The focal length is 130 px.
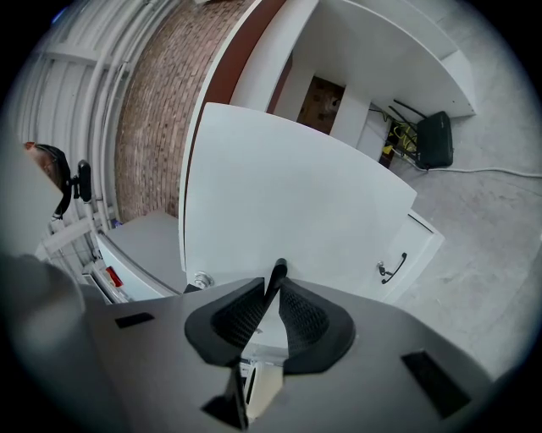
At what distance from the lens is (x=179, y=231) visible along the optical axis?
0.736ft

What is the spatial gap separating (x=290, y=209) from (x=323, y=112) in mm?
791

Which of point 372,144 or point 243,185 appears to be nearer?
point 243,185

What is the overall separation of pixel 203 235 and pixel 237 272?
47 mm

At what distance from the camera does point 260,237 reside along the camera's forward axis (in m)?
0.106

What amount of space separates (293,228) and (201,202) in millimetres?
79

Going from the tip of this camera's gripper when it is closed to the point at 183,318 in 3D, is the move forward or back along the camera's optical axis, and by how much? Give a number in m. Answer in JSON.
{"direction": "back", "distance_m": 0.062}

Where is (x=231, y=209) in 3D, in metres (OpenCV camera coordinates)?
(-0.033, -0.005, 0.102)

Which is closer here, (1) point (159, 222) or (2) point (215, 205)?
(2) point (215, 205)

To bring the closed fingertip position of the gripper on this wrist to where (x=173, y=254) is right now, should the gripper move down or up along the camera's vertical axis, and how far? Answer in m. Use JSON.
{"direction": "down", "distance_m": 0.157}

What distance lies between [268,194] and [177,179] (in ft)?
3.463

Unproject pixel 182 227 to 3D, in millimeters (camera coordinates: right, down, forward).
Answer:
(-172, 22, 218)

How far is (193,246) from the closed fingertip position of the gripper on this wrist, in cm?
7.2

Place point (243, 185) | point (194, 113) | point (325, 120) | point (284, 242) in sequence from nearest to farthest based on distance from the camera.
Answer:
1. point (243, 185)
2. point (284, 242)
3. point (194, 113)
4. point (325, 120)

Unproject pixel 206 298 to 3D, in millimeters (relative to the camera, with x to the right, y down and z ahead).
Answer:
(-39, 50, 64)

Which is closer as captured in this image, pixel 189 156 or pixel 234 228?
pixel 234 228

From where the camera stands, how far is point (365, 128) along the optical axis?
1.688 feet

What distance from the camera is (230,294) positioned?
0.073 meters

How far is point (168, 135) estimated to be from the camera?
27.76 inches

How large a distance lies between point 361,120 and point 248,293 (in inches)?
31.13

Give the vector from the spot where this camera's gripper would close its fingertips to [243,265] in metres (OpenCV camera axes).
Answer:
(-0.019, -0.008, 0.005)

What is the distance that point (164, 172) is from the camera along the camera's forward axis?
2.659 feet

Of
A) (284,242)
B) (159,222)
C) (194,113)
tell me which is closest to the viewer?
(284,242)

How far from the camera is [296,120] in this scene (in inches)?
23.59

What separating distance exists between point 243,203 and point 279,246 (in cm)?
4.7

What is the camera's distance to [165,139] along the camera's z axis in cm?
71.5

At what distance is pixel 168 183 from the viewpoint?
0.841 meters
